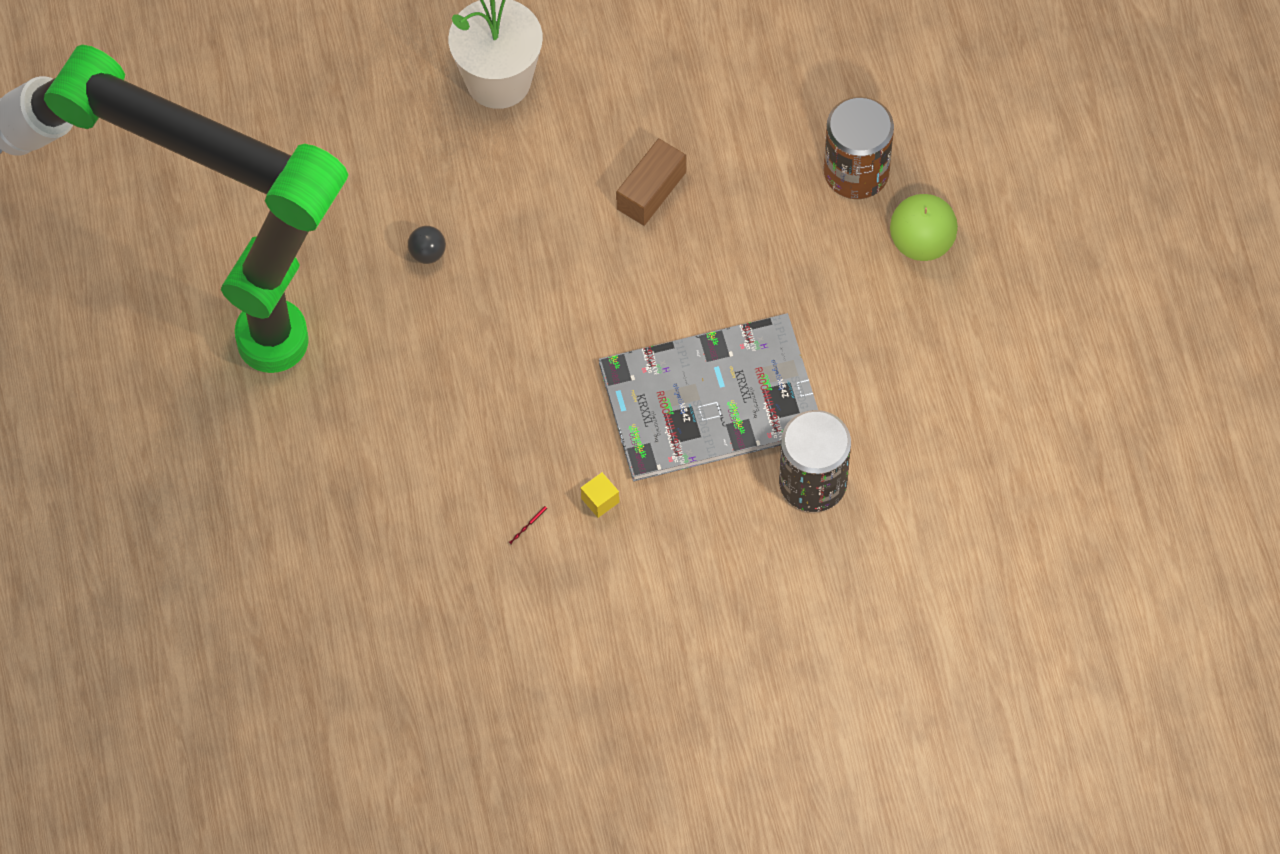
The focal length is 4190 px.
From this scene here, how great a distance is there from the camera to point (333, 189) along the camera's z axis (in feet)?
13.77

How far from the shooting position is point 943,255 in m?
4.65

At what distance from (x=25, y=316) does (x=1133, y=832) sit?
1.34m

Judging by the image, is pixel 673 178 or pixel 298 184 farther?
pixel 673 178

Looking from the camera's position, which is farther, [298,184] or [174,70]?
[174,70]

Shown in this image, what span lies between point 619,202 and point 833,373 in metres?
0.31

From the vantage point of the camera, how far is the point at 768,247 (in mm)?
4659

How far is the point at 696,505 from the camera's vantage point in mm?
4526

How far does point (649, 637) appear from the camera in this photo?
4.46m

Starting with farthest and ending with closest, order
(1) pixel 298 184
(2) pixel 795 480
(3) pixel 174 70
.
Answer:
(3) pixel 174 70, (2) pixel 795 480, (1) pixel 298 184

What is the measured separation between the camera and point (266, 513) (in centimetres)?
452.6

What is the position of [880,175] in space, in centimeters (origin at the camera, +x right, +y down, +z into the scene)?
(26.7, -27.9, 464.7)

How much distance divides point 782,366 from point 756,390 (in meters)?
0.04

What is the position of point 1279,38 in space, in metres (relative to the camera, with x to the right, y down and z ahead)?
(0.728, -0.442, 4.767)

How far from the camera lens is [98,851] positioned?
171.83 inches

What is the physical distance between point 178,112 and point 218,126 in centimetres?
5.2

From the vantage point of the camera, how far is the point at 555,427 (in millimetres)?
4567
